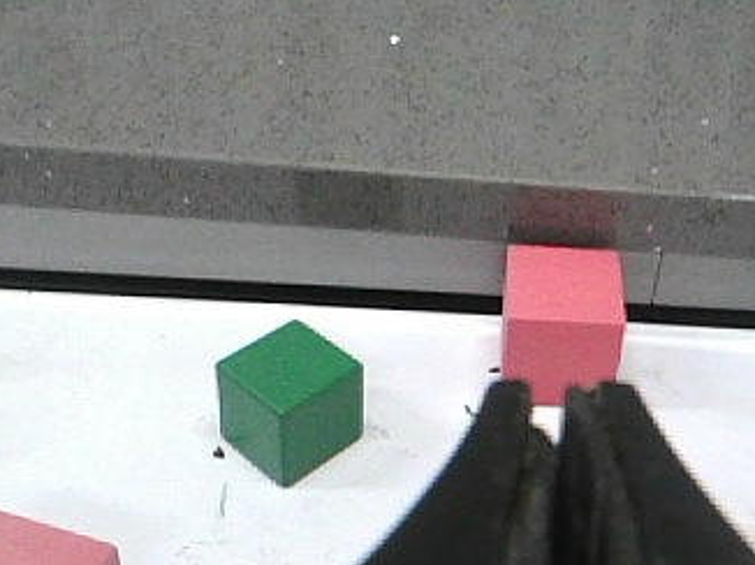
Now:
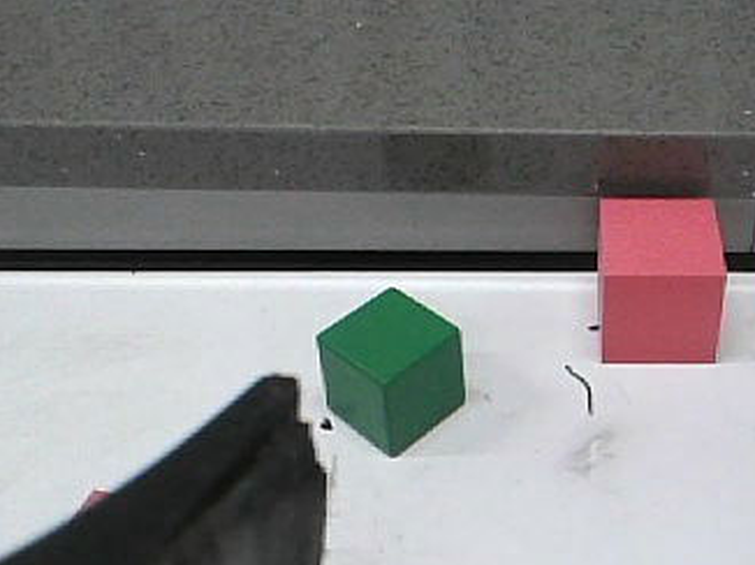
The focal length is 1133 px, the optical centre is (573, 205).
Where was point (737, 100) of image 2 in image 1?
[645, 158]
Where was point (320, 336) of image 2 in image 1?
[219, 365]
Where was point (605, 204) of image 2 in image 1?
[513, 250]
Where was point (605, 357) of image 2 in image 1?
hidden
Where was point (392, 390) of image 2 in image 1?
[289, 421]
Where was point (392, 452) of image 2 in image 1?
[284, 483]
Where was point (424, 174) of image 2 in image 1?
[336, 211]
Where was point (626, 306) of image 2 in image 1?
[527, 350]
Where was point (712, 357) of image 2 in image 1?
hidden
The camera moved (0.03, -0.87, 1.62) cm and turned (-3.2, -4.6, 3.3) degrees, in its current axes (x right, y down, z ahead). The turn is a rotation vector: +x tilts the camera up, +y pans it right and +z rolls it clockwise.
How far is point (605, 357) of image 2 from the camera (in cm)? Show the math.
Same point in image 1: hidden, so can't triangulate
Estimated depth ≈ 57.2 cm
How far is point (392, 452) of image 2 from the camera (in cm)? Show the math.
Same point in image 1: (284, 483)
Lens distortion: small
With the camera's turn undone = (284, 483) rotated by (3.2, 4.6, -3.3) degrees = (396, 426)
Disparity in y = 426 - 452 = -26 px
Pixels from centre = 426 - 205 = 221 px
Depth = (focal length × move down - pixels from centre × move ahead) / disparity = (1133 × (-0.87) - 221 × 1.62) / (-26) = (-985.71 - 358.02) / (-26) = -1343.73 / (-26) = 51.7 cm
